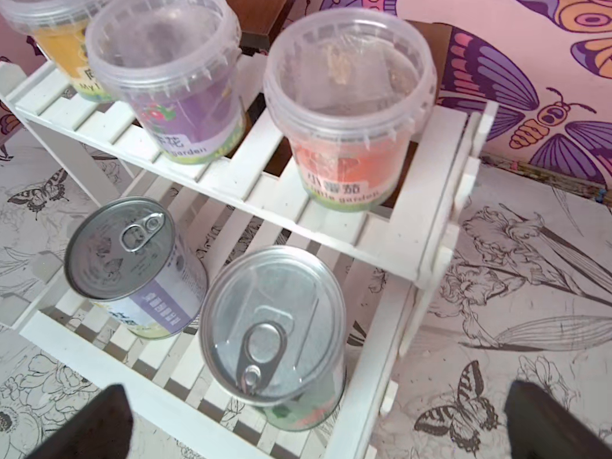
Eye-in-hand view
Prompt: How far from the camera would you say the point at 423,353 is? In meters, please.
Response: Around 0.432 meters.

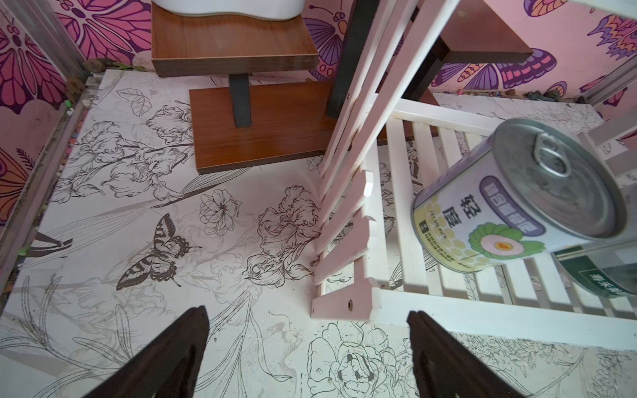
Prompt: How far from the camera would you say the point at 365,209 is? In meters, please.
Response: Around 0.162 meters.

